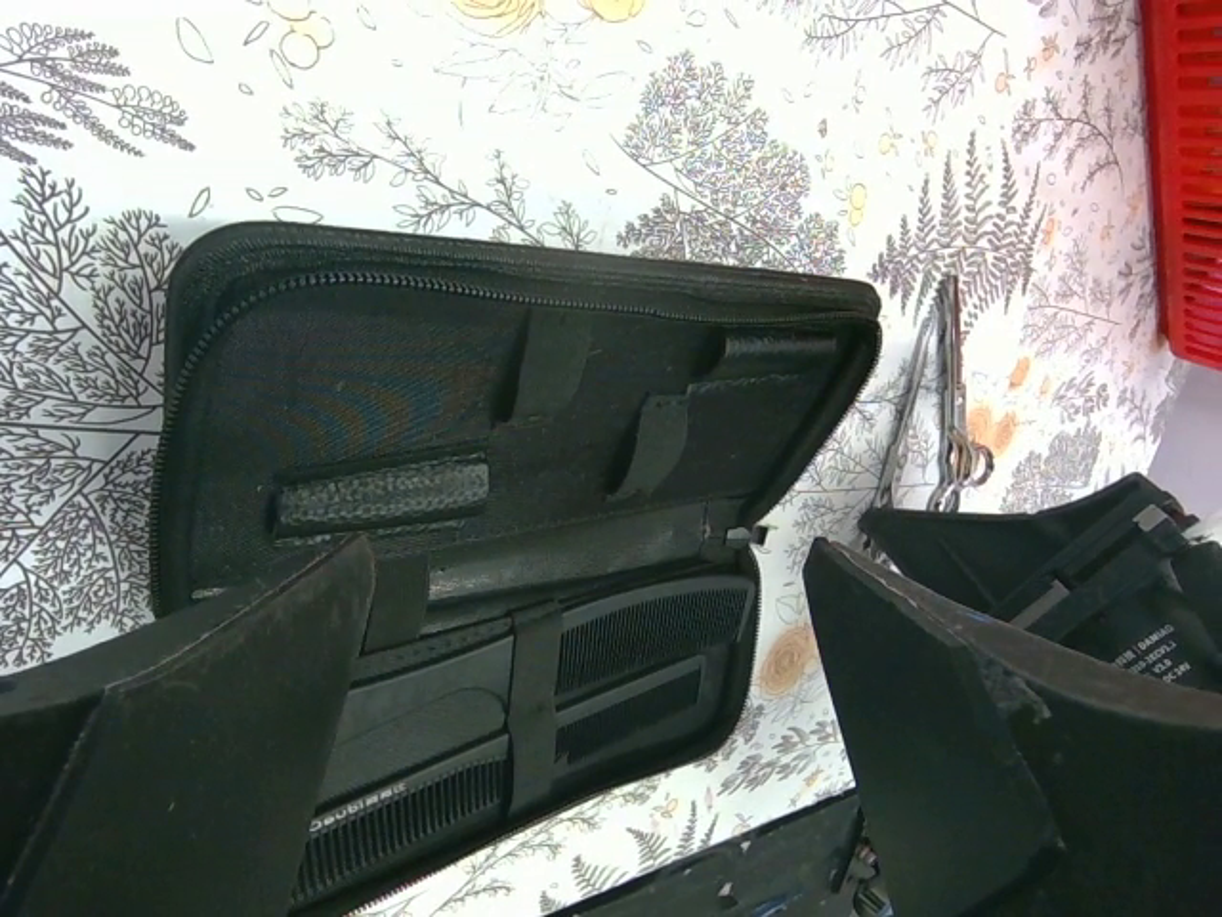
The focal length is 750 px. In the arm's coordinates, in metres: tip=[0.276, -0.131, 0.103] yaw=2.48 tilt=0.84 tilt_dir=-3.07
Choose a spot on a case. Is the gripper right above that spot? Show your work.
Case: pixel (558, 438)
Going straight down, the gripper lands at: (438, 470)
Error right in the picture: about 0.037 m
Error up in the picture: about 0.002 m
Picture right, in the arm's axes = (cos(yaw), sin(yaw)) = (cos(2.48), sin(2.48)) = (-0.789, 0.614)
Picture up, in the arm's axes = (-sin(yaw), cos(yaw)) = (-0.614, -0.789)
Move = error right * picture right + error up * picture up = 0.037 * (-0.789, 0.614) + 0.002 * (-0.614, -0.789) = (-0.030, 0.021) m
Target = tip + move = (0.276, -0.131) + (-0.030, 0.021) = (0.246, -0.110) m
Length of the move = sqrt((-0.030)^2 + 0.021^2) = 0.037 m
Lined up (within 0.02 m)? 0.037 >= 0.02, so no
